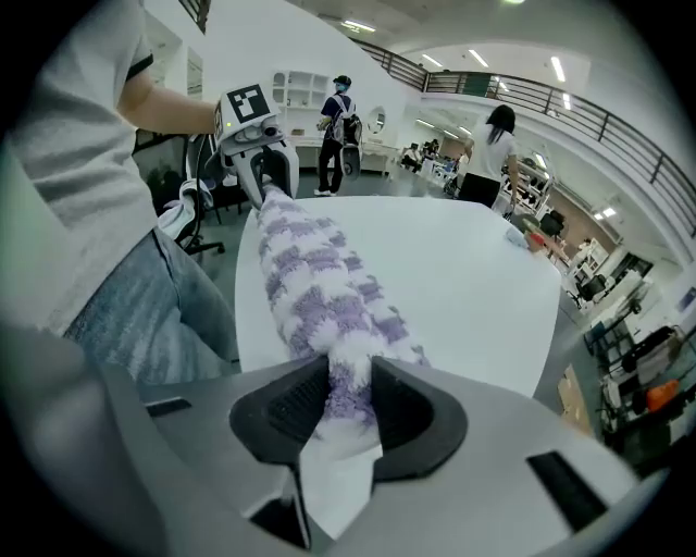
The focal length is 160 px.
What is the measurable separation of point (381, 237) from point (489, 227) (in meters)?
0.569

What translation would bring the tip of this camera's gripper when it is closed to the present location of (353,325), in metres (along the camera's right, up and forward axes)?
(0.011, 0.019, 0.013)

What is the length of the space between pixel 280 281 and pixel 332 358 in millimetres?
77

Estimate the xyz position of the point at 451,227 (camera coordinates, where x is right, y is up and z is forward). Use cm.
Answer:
(31.8, 16.3, 44.6)

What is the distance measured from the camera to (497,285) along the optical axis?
0.989 feet

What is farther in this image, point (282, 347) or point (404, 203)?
point (404, 203)

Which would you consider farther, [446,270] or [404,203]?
[404,203]

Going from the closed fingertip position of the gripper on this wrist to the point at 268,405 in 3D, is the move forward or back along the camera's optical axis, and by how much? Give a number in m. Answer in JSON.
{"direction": "back", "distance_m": 0.050}

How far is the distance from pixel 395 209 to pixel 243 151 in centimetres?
40.3

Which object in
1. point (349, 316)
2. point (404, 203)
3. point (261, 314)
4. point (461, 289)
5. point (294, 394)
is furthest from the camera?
point (404, 203)

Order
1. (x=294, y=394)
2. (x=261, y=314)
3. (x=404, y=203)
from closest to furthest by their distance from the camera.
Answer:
(x=294, y=394)
(x=261, y=314)
(x=404, y=203)

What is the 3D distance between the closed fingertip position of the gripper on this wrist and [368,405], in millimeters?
42

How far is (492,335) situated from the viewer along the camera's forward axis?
215 millimetres

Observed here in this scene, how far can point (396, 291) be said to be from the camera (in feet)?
0.811

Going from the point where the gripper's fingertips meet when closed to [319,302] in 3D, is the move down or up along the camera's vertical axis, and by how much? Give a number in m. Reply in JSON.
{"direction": "up", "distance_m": 0.036}

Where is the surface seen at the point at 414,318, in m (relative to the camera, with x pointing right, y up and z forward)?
(0.094, -0.053, 0.220)

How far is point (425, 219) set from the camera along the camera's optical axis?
1.475 feet

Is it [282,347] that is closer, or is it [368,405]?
[368,405]

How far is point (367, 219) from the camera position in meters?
0.388

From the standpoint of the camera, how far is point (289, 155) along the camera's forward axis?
227 millimetres

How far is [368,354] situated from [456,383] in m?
0.061

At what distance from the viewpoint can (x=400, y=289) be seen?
251 mm

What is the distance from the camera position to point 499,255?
1.318 feet

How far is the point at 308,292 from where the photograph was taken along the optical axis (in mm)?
129

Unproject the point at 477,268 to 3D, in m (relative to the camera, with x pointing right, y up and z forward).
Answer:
(0.306, 0.030, 0.330)

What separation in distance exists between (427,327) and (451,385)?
0.162 m

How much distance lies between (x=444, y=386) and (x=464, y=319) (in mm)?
218
